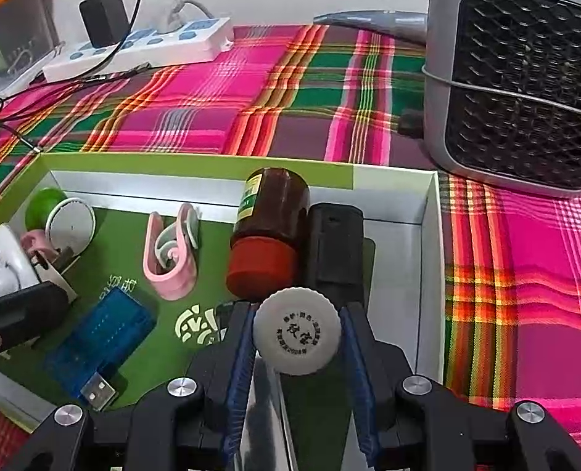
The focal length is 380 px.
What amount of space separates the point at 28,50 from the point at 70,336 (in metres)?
0.61

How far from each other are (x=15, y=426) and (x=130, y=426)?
5.00 inches

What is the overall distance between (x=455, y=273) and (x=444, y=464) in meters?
0.12

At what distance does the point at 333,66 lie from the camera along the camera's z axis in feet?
1.03

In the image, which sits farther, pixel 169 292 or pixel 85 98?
pixel 85 98

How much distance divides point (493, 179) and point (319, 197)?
3.84 inches

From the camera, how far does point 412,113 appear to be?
0.787 feet

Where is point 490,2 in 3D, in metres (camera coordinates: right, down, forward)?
(0.085, -0.098, 0.122)

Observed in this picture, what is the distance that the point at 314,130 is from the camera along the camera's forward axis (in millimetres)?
235

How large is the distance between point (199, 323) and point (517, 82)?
0.18 meters

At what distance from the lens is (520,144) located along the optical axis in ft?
0.53

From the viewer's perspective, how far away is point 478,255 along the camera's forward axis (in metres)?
0.17

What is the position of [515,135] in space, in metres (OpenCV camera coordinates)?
(0.112, -0.049, 0.160)

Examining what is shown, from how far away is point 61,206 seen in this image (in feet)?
0.57

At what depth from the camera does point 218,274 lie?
0.574 ft

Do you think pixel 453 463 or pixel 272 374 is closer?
pixel 453 463

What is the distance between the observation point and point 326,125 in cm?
23.6

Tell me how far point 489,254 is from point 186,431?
156mm

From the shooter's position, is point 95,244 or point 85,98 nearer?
point 95,244

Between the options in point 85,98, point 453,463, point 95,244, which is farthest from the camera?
point 85,98

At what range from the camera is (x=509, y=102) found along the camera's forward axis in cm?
14.9

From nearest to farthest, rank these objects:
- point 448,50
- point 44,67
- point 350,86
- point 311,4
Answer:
point 448,50, point 350,86, point 44,67, point 311,4

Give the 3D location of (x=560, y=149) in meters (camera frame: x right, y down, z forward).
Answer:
(0.135, -0.041, 0.151)
